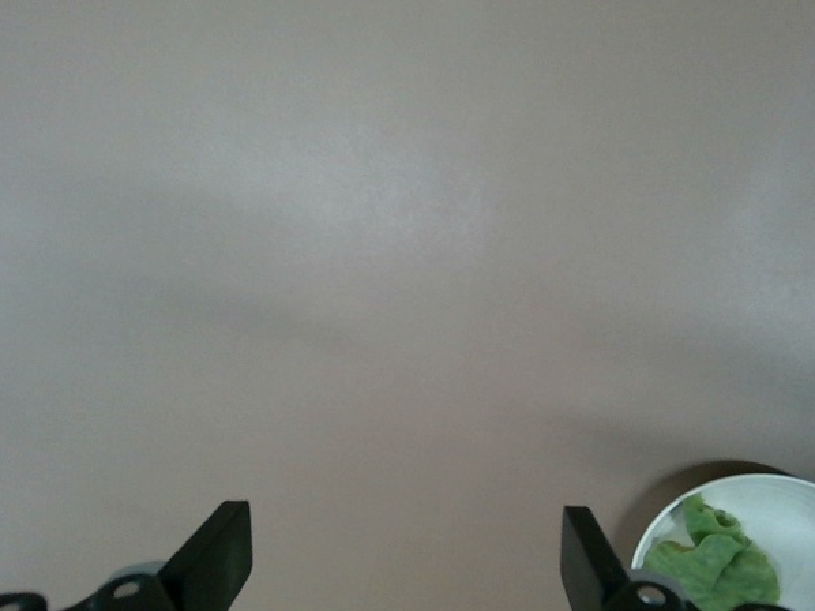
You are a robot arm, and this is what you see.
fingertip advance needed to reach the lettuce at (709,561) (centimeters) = 24.5
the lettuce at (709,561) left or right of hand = right
